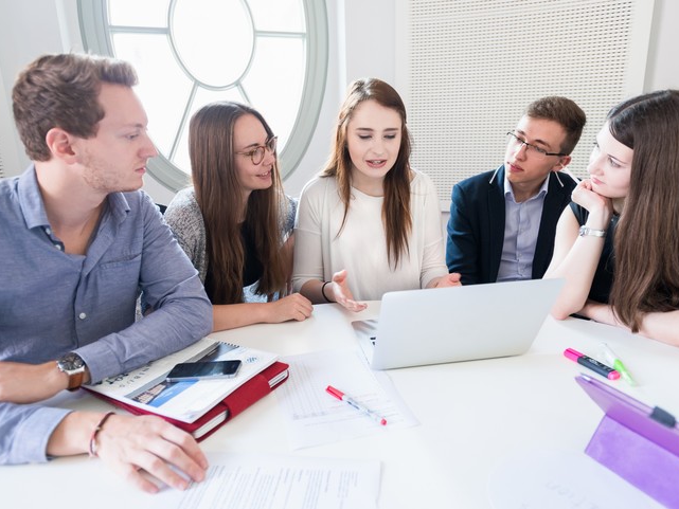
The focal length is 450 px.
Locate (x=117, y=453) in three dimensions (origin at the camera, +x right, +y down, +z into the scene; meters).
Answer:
(-0.36, 0.32, 0.74)

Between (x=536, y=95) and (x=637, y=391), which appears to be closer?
(x=637, y=391)

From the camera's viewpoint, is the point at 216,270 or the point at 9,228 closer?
the point at 9,228

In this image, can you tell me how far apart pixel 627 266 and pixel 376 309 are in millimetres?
745

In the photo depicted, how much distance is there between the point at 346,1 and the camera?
2.81 meters

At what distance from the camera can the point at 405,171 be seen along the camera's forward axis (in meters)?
1.81

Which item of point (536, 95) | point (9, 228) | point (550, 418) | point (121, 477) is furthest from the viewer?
point (536, 95)

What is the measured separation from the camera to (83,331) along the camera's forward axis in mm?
1162

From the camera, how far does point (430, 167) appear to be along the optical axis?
3116 millimetres

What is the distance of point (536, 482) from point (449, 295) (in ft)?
1.22

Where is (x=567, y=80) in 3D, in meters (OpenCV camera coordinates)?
(1.42, -1.08, 2.79)

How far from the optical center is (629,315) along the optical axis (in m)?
1.24

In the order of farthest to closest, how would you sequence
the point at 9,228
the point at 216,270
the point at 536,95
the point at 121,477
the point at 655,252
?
the point at 536,95, the point at 216,270, the point at 655,252, the point at 9,228, the point at 121,477

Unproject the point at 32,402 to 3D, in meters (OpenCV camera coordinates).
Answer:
(-0.59, 0.28, 0.87)

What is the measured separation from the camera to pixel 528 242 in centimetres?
206

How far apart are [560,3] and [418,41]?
85cm

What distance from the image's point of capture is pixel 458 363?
1073 millimetres

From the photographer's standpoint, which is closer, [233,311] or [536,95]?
[233,311]

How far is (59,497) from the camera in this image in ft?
2.26

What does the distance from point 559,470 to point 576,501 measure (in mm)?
62

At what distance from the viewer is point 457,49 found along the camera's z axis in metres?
2.87

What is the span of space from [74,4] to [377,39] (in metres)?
1.84

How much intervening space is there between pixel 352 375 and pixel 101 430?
0.50 metres
